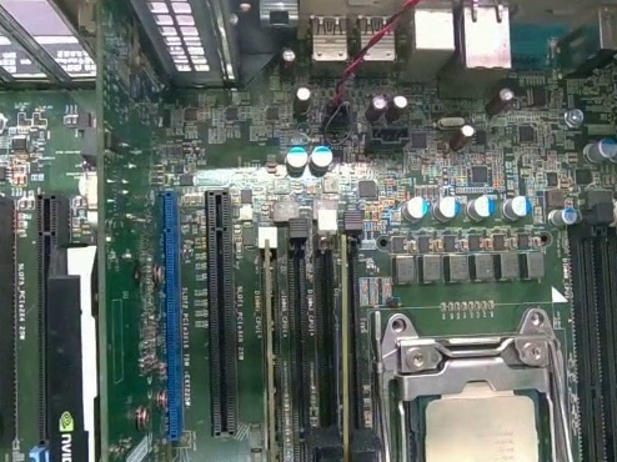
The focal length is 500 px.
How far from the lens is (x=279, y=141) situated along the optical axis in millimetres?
196

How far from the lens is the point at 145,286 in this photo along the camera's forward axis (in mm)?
149

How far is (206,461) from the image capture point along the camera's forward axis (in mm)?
180

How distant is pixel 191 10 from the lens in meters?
0.14

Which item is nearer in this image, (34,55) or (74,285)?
(74,285)

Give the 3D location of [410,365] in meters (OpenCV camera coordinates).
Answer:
(0.038, 0.050, 0.183)

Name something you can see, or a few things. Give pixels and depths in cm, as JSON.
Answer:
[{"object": "CPU socket", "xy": [476, 442], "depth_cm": 18.0}]

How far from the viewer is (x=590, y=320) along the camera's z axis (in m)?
0.19

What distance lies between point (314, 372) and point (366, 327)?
0.087 feet

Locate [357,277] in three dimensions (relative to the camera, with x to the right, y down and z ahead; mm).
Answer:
(19, 18, 190)

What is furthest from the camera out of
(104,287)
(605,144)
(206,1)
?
(605,144)

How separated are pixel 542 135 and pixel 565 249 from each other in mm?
47

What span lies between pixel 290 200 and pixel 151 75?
0.07 meters

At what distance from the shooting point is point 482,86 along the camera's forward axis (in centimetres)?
19.1

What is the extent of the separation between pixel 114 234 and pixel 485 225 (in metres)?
0.14

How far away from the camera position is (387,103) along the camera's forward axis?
19.4 centimetres

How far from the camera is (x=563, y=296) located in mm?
196

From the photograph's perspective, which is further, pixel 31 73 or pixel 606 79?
pixel 606 79
